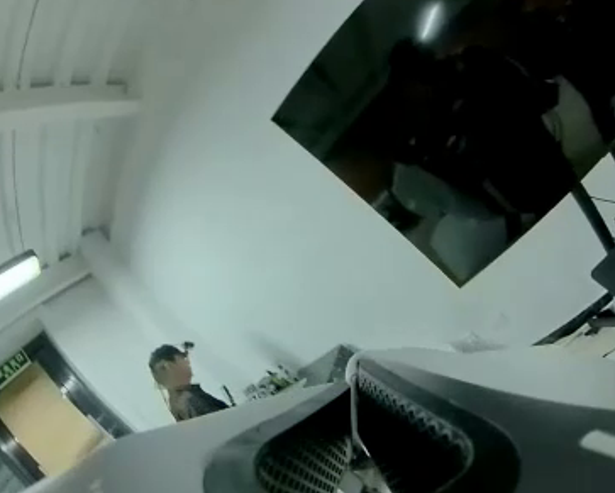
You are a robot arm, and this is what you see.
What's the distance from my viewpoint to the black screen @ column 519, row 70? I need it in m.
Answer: Around 0.375m.
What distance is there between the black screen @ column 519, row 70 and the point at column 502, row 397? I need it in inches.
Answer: I get 26.6in.
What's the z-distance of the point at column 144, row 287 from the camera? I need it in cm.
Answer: 204.0cm or so.
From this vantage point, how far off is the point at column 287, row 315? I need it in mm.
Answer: 1524mm, roughly.
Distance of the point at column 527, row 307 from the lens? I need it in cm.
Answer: Somewhere near 95.7cm.
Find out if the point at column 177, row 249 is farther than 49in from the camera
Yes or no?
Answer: Yes.
